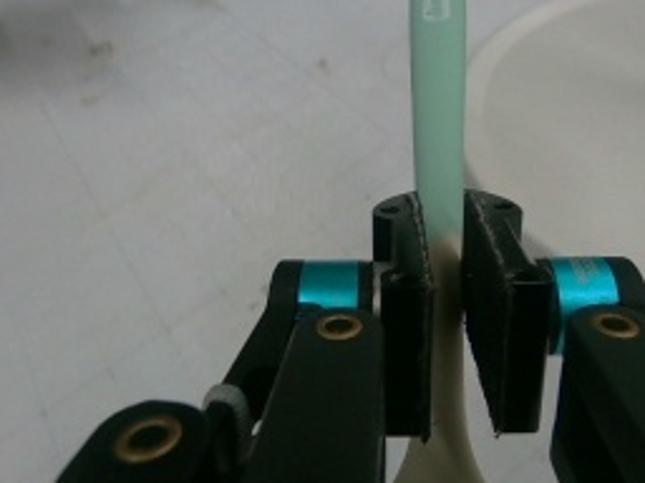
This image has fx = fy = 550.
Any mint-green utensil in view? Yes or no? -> Yes.
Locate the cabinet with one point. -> This photo doesn't show any cabinet.
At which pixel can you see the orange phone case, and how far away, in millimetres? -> I don't see any orange phone case in this image.
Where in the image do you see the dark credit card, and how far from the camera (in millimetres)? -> I can't spot any dark credit card.
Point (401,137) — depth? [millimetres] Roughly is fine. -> Roughly 249 mm.
